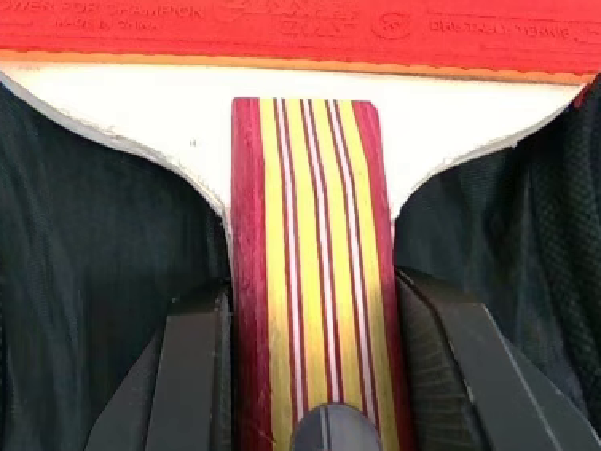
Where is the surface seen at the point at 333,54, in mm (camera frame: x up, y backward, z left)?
(31, -115, -6)

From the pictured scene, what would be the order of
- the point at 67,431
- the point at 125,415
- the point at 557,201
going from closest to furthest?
1. the point at 125,415
2. the point at 67,431
3. the point at 557,201

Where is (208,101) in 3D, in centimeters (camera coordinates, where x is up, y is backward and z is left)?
(2.1, -10.7, 1.6)

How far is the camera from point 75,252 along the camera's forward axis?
0.355 ft

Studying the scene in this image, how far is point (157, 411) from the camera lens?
0.210 feet

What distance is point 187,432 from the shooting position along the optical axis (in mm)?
62

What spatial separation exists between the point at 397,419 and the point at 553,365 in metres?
0.055

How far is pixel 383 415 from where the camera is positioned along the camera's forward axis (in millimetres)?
81

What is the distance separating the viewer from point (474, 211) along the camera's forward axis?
4.98 inches

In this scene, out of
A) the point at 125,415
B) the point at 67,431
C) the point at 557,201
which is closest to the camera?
the point at 125,415

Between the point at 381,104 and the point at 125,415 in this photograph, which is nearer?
the point at 125,415

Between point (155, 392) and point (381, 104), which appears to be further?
point (381, 104)

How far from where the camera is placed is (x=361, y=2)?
12.0cm

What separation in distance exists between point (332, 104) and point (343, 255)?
0.098 ft

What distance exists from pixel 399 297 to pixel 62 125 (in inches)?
2.59

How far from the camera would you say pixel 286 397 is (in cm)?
8.0

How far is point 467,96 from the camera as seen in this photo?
120 millimetres

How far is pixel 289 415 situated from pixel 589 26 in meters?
0.096

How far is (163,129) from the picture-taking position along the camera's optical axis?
0.104 meters

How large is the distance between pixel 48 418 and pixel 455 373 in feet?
0.210

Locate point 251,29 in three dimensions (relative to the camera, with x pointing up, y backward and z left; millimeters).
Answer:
(35, -113, 9)

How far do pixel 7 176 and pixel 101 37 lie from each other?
31 mm
